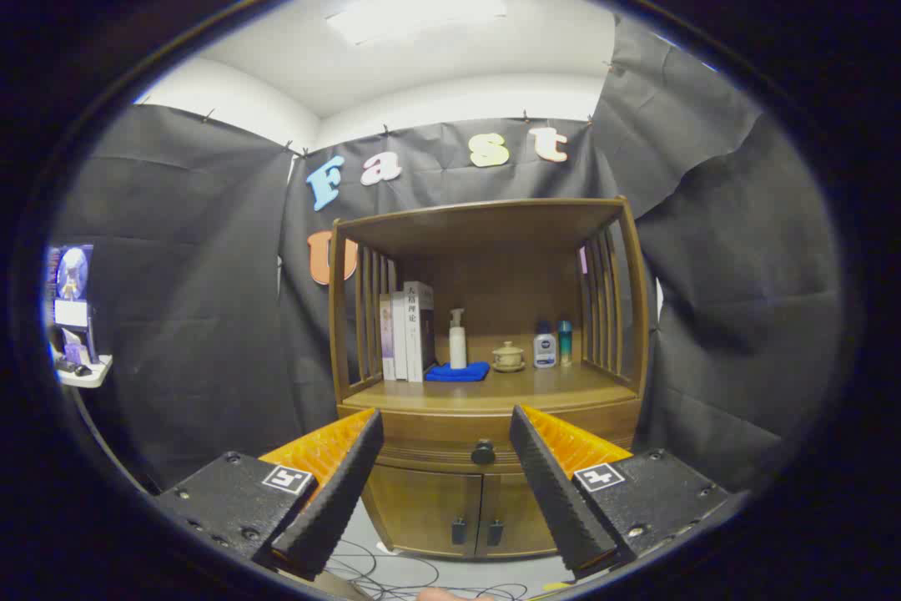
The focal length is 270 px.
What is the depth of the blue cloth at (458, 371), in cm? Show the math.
True size: about 14.2 cm
Opposite edges: (429, 371), (488, 371)
Apparent size = 488 - 429 = 59 px
Distance from the camera = focal length * true size / apparent size = 270 * 14.2 / 59 = 65.0 cm
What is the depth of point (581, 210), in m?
0.414
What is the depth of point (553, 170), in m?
1.046
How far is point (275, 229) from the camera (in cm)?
109.6
